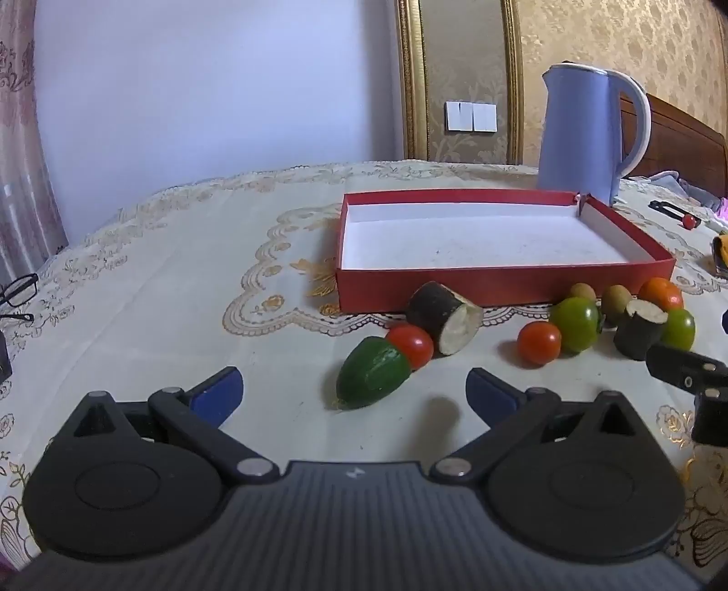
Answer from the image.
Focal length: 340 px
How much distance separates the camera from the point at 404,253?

31.3 cm

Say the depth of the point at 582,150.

41.3 cm

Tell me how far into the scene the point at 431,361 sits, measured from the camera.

19.5 cm

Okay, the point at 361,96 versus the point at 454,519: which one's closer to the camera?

the point at 454,519

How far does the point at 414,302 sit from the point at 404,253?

11.6 cm

